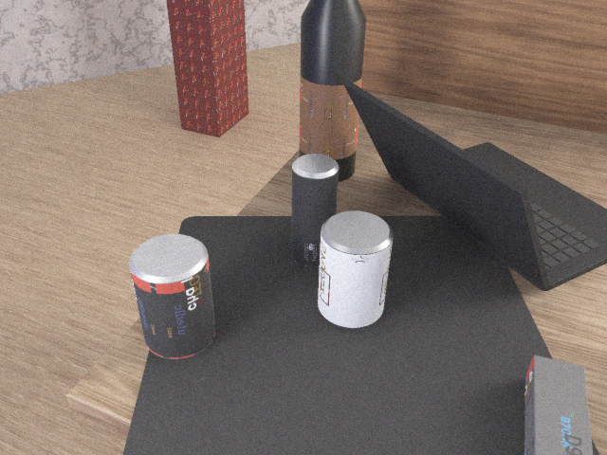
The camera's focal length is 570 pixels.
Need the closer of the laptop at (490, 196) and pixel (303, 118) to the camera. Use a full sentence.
Of the laptop at (490, 196) and pixel (303, 118), the shallower in depth is the laptop at (490, 196).

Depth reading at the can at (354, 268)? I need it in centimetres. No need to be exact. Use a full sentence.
Relative to the camera, the can at (354, 268) sits at a depth of 57 centimeters.

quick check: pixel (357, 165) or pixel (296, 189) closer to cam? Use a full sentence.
When pixel (357, 165) and pixel (296, 189) are compared by distance to the camera, the closer is pixel (296, 189).

